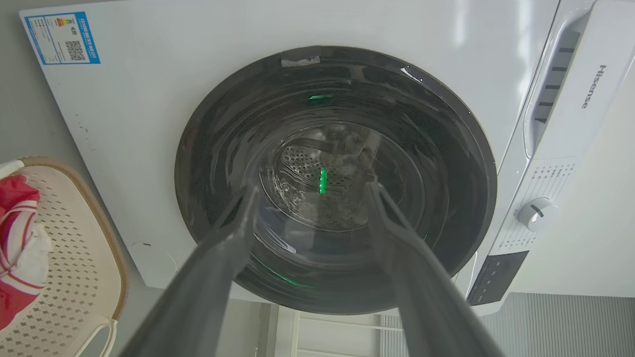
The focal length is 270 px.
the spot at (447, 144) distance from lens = 36.0 cm.
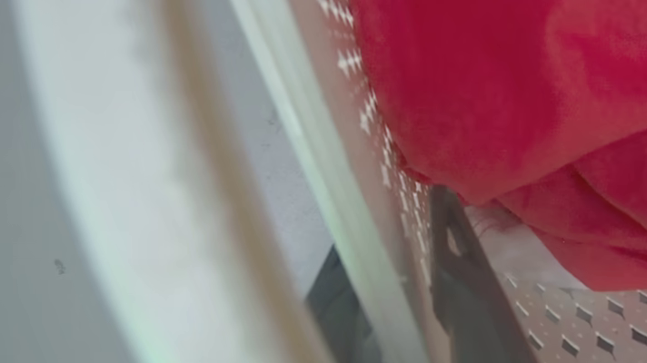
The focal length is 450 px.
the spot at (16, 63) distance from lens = 46.3 cm.
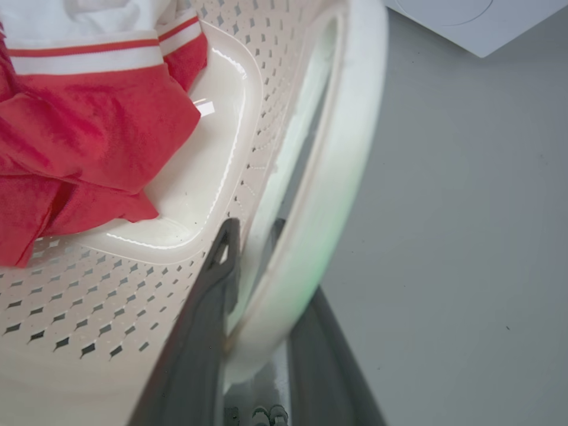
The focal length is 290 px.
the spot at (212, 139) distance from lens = 25.0 cm.
